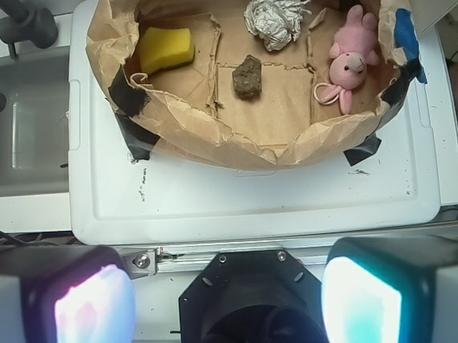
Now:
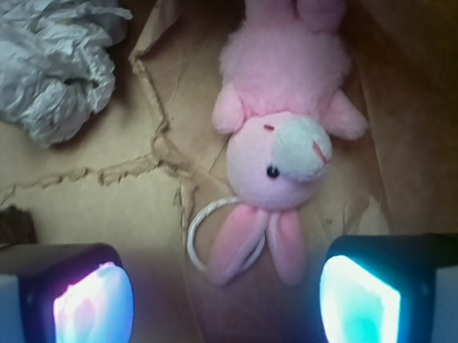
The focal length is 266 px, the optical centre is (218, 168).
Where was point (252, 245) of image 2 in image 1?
[333, 96]
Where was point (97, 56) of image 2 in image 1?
[298, 24]
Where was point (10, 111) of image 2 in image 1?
[272, 35]
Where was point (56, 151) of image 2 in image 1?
[269, 53]
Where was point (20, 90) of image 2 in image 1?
[278, 29]
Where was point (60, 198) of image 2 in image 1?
[269, 70]
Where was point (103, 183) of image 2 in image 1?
[285, 69]
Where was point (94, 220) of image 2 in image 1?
[280, 80]
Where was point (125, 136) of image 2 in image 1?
[295, 55]
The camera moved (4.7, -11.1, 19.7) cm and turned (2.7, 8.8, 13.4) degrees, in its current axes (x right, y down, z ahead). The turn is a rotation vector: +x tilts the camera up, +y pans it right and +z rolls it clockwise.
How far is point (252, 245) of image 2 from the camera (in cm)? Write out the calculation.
Match in image 1: (333, 96)
Lens distortion: small
Without the rotation = (333, 96) rotated by (-2.7, -8.8, -13.4) degrees = (270, 94)
Disparity in y = 94 − 245 = -151 px
Pixels from centre = 94 − 168 = -74 px
Depth = (focal length × move down − pixels from centre × move ahead) ÷ disparity = (266 × (-11.1) − (-74) × 19.7) ÷ (-151) = (-2952.6 − (-1457.8)) ÷ (-151) = -1494.8 ÷ (-151) = 9.9 cm
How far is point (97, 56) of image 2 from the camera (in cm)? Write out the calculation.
Match in image 1: (298, 24)
Lens distortion: too large to triangulate
Depth ≈ 8.8 cm
